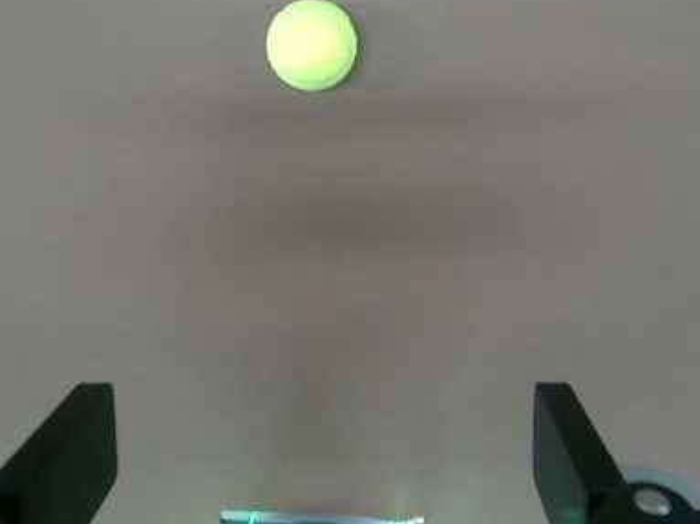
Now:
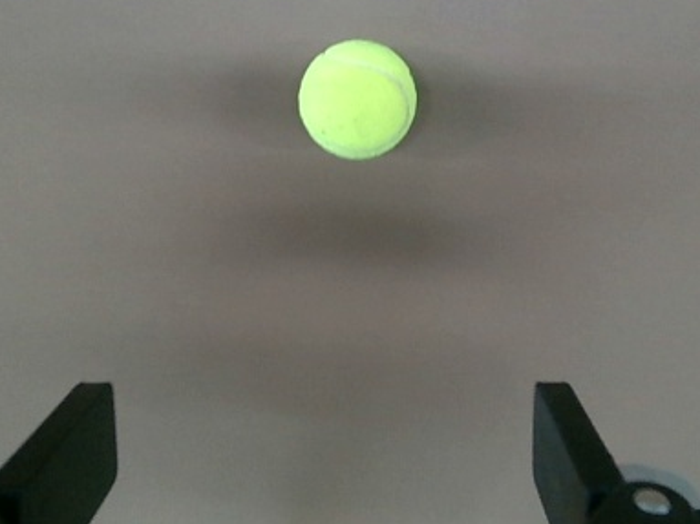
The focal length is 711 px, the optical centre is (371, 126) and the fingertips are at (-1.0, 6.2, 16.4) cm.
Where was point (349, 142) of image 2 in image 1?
[305, 75]
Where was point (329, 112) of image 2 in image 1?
[289, 53]
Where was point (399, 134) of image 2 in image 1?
[344, 68]
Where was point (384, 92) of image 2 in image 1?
[330, 35]
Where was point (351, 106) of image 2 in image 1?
[305, 47]
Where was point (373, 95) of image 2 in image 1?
[322, 38]
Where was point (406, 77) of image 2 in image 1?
[347, 24]
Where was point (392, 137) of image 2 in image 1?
[338, 71]
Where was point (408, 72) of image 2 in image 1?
[349, 20]
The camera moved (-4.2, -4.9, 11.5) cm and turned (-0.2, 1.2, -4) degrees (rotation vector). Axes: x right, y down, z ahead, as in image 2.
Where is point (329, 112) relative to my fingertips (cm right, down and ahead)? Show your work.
In image 1: (289, 53)
Lens distortion: small
Corrected for the turn = (289, 53) rotated by (0.2, -1.2, 4) degrees = (279, 44)
Shift in y = 44 - 112 = -68 px
Pixels from centre = 44 - 126 = -82 px
Depth = (focal length * move down - pixels from centre * move ahead) / shift = (711 * (-4.9) - (-82) * 11.5) / (-68) = (-3483.9 - (-943)) / (-68) = -2540.9 / (-68) = 37.4 cm
Right of the camera = (x - centre x) * depth / focal length = (329 - 371) * 37.4 / 711 = -2.2 cm
Down from the camera = (y - centre y) * depth / focal length = (112 - 126) * 37.4 / 711 = -0.7 cm
From the fingertips = (right, down, depth) - fingertips = (-2.2, -0.7, 37.4) - (-1.0, 6.2, 16.4) = (-1.2, -6.9, 21.0) cm
Between the fingers? no
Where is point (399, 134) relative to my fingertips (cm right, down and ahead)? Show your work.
In image 1: (344, 68)
Lens distortion: small
Corrected for the turn = (344, 68) rotated by (0.2, -1.2, 4) degrees = (333, 63)
Shift in y = 63 - 134 = -71 px
Pixels from centre = 63 - 126 = -63 px
Depth = (focal length * move down - pixels from centre * move ahead) / shift = (711 * (-4.9) - (-63) * 11.5) / (-71) = (-3483.9 - (-724.5)) / (-71) = -2759.4 / (-71) = 38.9 cm
Right of the camera = (x - centre x) * depth / focal length = (399 - 371) * 38.9 / 711 = 1.5 cm
Down from the camera = (y - centre y) * depth / focal length = (134 - 126) * 38.9 / 711 = 0.4 cm
From the fingertips = (right, down, depth) - fingertips = (1.5, 0.4, 38.9) - (-1.0, 6.2, 16.4) = (2.5, -5.8, 22.5) cm
Between the fingers? no
